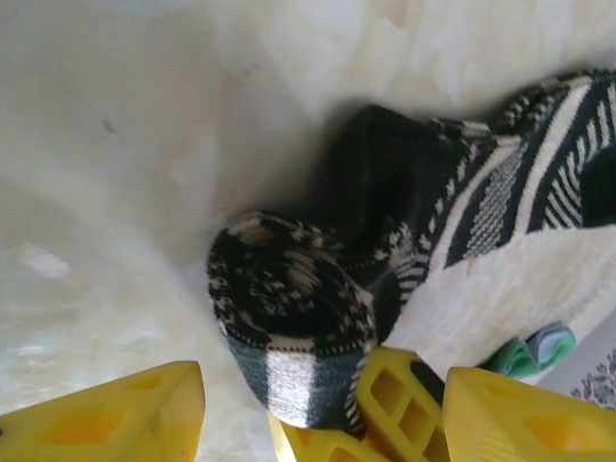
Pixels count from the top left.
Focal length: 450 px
> what depth is the black sock at [501, 172] at
Give it in m. Answer in JSON.
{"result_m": 0.147}
> How far into the scene is the surface at [170, 401], counting from the camera in m? Answer in JSON.
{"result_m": 0.076}
> How far from the camera would you say the tight roll at [295, 310] is in m? Answer in JSON.
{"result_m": 0.104}
> How much more distant from the viewpoint is the surface at [479, 324] than the surface at [361, 72] in m? Answer in JSON.
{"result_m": 0.198}
> What's the depth to the surface at [140, 148] in m? Answer in JSON.
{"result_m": 0.092}
> The surface at [207, 167] and the surface at [484, 64]: which of them is farther from the lens? Answer in JSON.
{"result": "surface at [484, 64]"}
> How far do you reckon the tight roll at [295, 310] is from the surface at [207, 167] in m? Answer in JSON.
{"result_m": 0.039}
